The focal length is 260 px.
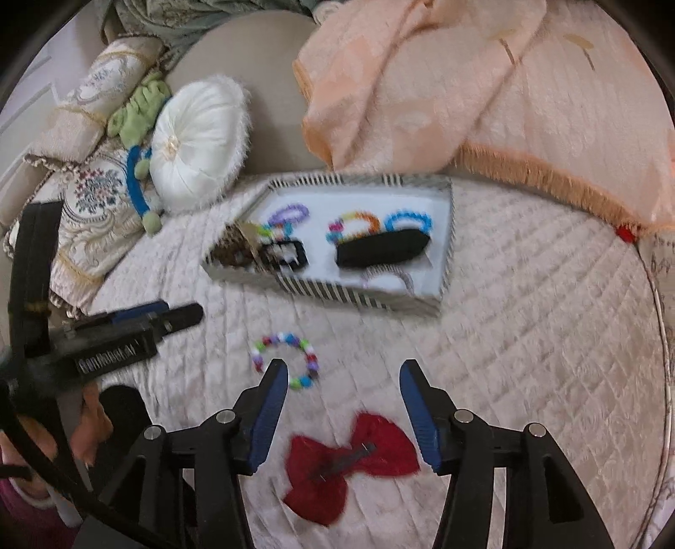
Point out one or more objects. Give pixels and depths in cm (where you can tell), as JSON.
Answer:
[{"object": "multicoloured bead bracelet", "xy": [257, 361]}, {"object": "red bow clip", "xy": [338, 465], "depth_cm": 16.3}, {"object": "round white cushion", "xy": [194, 144], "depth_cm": 45.2}, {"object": "striped tray", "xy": [338, 292], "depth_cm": 27.1}]

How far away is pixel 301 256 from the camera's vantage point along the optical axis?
33.6 cm

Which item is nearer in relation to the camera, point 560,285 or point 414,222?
point 560,285

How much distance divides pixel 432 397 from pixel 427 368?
147 mm

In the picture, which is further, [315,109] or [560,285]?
[315,109]

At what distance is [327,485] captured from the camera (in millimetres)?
157

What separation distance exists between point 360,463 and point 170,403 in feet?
0.776

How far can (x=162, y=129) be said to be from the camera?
0.475 metres

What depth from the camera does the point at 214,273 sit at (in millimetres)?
347

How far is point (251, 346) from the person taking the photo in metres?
0.277

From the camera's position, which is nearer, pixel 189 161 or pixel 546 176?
pixel 546 176

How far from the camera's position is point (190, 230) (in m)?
0.504

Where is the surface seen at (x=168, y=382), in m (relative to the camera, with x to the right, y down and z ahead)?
(-0.216, 0.105, 0.267)

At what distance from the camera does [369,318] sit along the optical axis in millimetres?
270

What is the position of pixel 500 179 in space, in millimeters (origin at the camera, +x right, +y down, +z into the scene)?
(274, -204, 347)

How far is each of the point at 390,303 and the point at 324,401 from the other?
0.113m

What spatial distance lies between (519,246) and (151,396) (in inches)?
20.83

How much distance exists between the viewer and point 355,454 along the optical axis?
0.548ft
